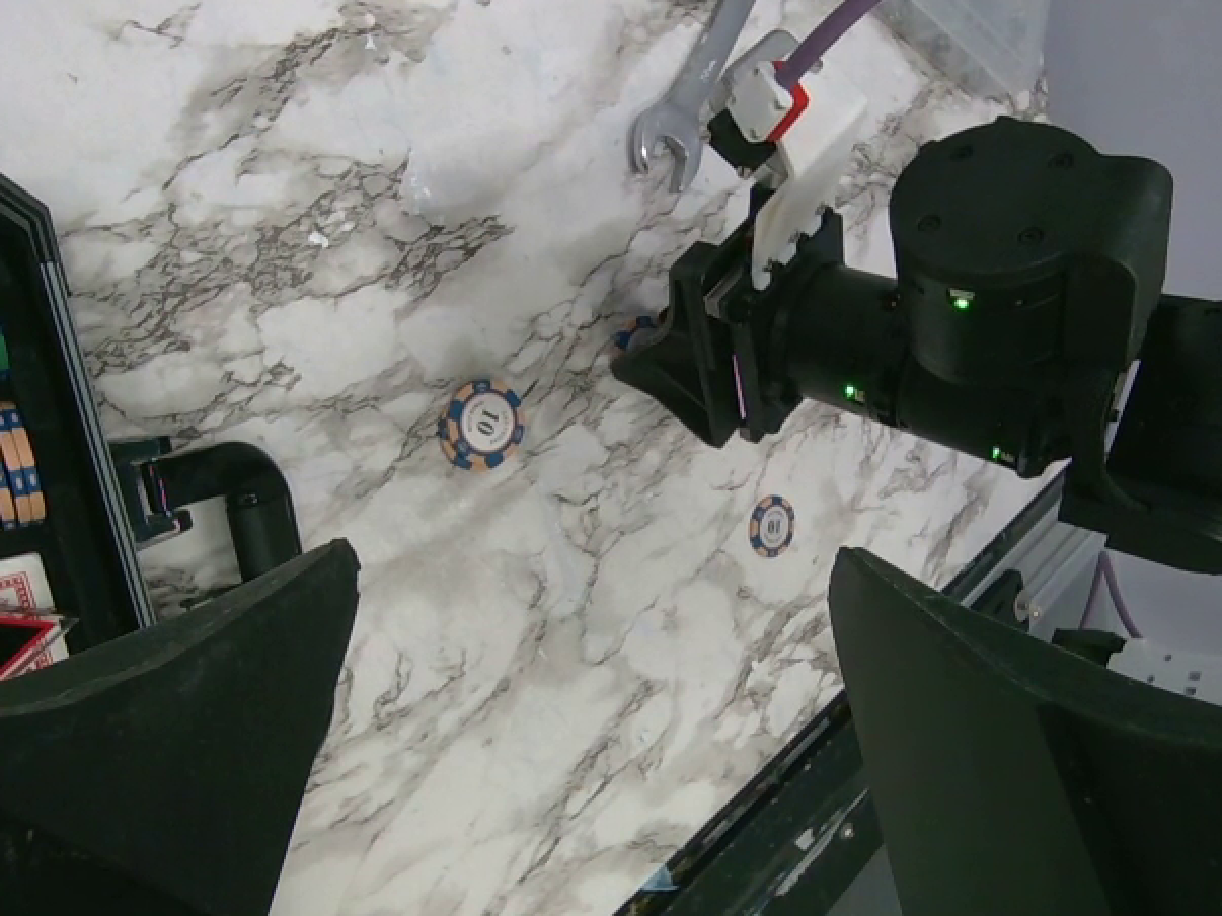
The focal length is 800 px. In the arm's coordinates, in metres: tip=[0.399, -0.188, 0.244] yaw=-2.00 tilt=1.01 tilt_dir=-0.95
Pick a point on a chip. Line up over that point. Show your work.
Chip: pixel (483, 428)
Where the gripper would land: (287, 495)
Error right in the image ≈ 0.090 m
Error up in the image ≈ 0.026 m
Image right, in the arm's axes = (cos(yaw), sin(yaw)) = (cos(-2.00), sin(-2.00)) = (-0.416, -0.909)
Image up, in the arm's axes = (-sin(yaw), cos(yaw)) = (0.909, -0.416)
Move = error right × image right + error up × image up = 0.090 × (-0.416, -0.909) + 0.026 × (0.909, -0.416) = (-0.014, -0.093) m
Goal = tip + move = (0.399, -0.188) + (-0.014, -0.093) = (0.385, -0.281) m
Length of the move = √((-0.014)² + (-0.093)²) = 0.094 m
Lined up before moving (within 0.02 m)? 0.094 ≥ 0.02, so no
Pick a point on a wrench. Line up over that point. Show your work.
Wrench: pixel (671, 124)
Where the gripper would land: (287, 495)
Error right in the image ≈ 0.200 m
Error up in the image ≈ 0.190 m
Image right, in the arm's axes = (cos(yaw), sin(yaw)) = (cos(-2.00), sin(-2.00)) = (-0.416, -0.909)
Image up, in the arm's axes = (-sin(yaw), cos(yaw)) = (0.909, -0.416)
Move = error right × image right + error up × image up = 0.200 × (-0.416, -0.909) + 0.190 × (0.909, -0.416) = (0.090, -0.261) m
Goal = tip + move = (0.399, -0.188) + (0.090, -0.261) = (0.489, -0.449) m
Length of the move = √(0.090² + (-0.261)²) = 0.276 m
Lined up before moving (within 0.02 m)? 0.276 ≥ 0.02, so no
